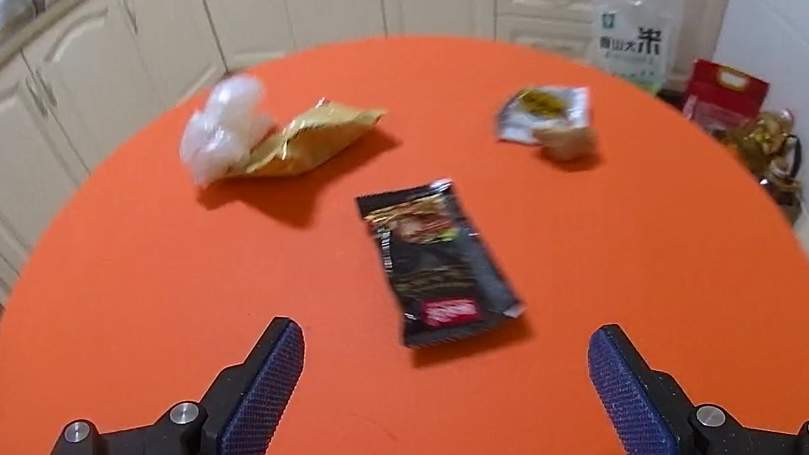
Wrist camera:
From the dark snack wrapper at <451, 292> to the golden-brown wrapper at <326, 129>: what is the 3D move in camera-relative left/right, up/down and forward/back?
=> 0.079 m left, then 0.091 m up, then 0.067 m forward
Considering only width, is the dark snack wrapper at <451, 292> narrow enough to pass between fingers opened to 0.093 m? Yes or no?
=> yes
